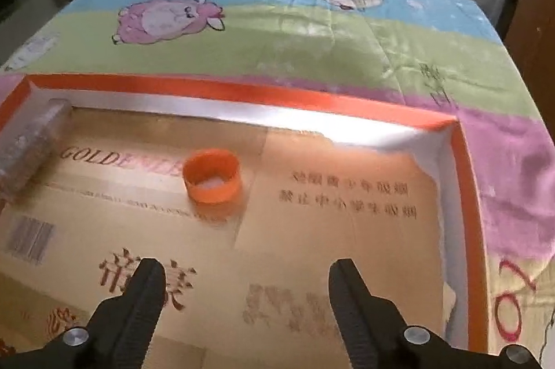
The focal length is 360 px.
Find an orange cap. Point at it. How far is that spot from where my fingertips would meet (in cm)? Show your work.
Where the fingertips would meet: pixel (252, 271), depth ~ 12.9 cm
Orange cap: pixel (211, 178), depth ~ 18.9 cm
Ahead = object depth - fingertip depth = 18.9 - 12.9 = 6.0 cm
Right of the fingertips ~ -2.1 cm
Down from the fingertips ~ -3.4 cm
Straight-line distance = sqrt(ahead**2 + right**2 + down**2) = sqrt(6.0**2 + (-2.1)**2 + (-3.4)**2) = 7.2 cm
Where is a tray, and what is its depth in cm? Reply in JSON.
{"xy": [459, 183], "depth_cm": 16.3}
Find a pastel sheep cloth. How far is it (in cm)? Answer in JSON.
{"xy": [314, 50], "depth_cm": 27.7}
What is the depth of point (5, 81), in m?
0.28
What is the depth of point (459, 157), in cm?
16.9
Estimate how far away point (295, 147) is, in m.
0.21
